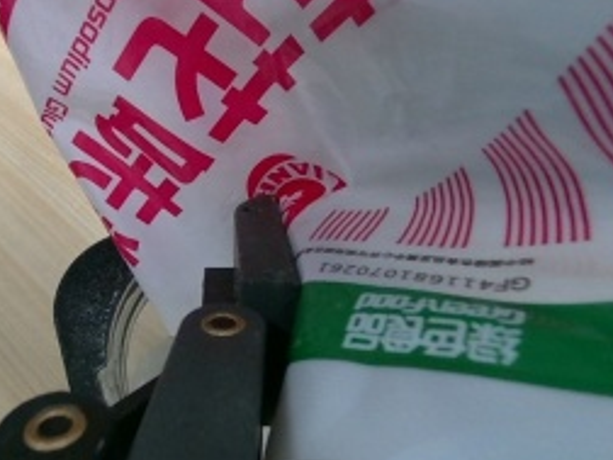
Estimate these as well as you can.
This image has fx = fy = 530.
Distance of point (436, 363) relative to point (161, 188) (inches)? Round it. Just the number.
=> 2
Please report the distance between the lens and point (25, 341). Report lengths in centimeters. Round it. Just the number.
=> 20
